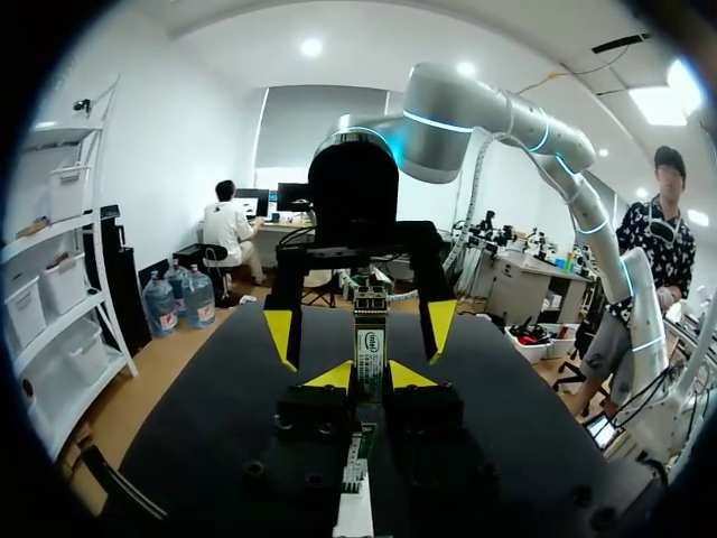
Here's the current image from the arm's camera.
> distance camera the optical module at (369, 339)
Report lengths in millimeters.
Looks like 98mm.
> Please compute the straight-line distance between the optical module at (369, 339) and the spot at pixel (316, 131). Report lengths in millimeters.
Straight line: 3146mm.
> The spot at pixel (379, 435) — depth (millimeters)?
The spot at pixel (379, 435) sits about 258mm away.
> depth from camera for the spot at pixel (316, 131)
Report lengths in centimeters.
About 255.9cm from the camera.
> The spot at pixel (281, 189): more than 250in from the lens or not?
No.
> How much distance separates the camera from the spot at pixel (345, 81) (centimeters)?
221.1cm.
